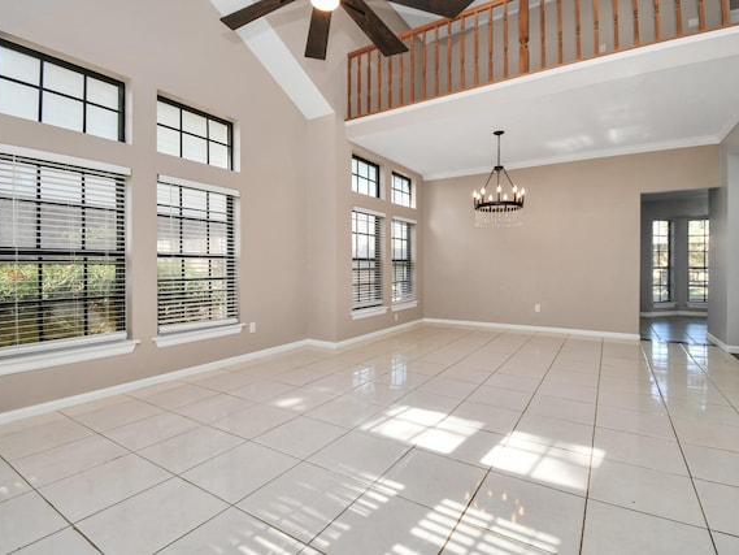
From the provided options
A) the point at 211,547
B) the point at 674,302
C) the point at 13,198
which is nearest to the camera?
the point at 211,547

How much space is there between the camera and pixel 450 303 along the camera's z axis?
703 cm

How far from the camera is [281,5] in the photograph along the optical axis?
9.61 ft

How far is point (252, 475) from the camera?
2.08 metres

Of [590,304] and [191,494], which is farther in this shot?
[590,304]

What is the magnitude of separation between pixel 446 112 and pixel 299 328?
331cm

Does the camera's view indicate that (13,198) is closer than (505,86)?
Yes

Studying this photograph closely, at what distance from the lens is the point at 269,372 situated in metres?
4.06

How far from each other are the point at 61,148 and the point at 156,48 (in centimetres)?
132

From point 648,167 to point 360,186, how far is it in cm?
424

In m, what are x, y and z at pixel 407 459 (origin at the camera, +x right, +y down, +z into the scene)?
(0.23, 1.07, 2.21)

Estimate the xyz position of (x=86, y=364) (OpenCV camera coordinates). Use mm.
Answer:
(-2316, 714, 3210)

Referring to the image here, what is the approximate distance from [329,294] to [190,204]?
200 centimetres

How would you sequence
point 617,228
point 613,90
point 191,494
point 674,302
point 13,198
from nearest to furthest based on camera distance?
point 191,494
point 13,198
point 613,90
point 617,228
point 674,302

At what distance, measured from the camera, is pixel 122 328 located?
3.51 metres

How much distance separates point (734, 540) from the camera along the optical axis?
1.48m

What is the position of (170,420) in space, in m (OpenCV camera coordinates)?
(-1.45, 1.05, 2.85)

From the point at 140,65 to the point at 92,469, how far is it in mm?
3308

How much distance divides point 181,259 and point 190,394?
136 cm

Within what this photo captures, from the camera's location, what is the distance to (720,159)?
192 inches

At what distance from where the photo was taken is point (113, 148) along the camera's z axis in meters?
3.35

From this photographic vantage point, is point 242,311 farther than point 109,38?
Yes

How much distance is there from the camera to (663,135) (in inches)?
192
